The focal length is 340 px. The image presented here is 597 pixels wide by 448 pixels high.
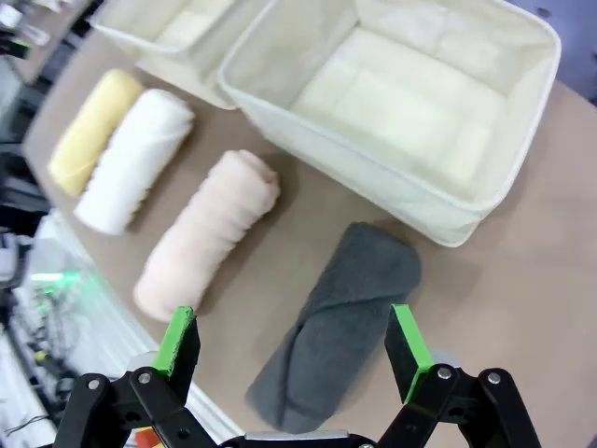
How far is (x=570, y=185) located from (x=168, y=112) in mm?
497

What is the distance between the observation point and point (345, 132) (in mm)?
382

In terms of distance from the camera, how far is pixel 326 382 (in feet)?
0.894

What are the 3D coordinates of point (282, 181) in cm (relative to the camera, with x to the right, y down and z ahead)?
(-2.0, -5.8, 39.4)

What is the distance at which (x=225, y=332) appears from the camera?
1.271 ft

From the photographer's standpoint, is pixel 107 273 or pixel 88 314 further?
pixel 88 314

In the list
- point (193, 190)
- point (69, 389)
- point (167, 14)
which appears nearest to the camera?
point (193, 190)

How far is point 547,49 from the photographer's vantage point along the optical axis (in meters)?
0.223

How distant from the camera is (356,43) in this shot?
15.60 inches

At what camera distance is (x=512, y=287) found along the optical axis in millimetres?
299

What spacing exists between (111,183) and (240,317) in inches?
9.55

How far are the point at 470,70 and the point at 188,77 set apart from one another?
1.133 ft

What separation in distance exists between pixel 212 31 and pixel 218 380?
40.3 cm

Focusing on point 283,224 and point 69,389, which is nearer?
point 283,224

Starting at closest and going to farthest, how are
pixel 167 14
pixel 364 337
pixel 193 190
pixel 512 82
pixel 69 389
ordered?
pixel 364 337
pixel 512 82
pixel 193 190
pixel 167 14
pixel 69 389

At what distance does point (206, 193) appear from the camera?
341 mm

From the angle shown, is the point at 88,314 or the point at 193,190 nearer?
the point at 193,190

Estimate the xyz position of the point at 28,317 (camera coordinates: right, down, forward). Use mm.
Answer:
(-757, 242, 706)

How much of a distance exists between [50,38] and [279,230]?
1.597 metres

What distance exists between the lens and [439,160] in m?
0.345

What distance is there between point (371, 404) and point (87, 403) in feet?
1.035

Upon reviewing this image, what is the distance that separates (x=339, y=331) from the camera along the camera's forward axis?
27.3 centimetres

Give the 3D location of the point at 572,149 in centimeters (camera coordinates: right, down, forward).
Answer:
(32.1, -9.6, 29.7)
